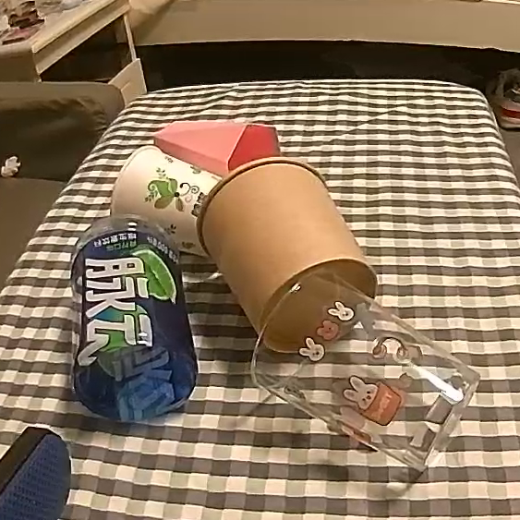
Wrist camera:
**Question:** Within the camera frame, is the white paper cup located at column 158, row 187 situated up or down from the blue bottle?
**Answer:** up

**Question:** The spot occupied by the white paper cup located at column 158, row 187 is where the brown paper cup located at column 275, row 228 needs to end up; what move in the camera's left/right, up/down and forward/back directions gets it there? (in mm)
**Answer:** 82 left / 33 up / 63 forward

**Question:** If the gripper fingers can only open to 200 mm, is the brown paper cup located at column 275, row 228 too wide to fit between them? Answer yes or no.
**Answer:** no

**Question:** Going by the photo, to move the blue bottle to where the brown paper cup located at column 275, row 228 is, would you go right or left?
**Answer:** right

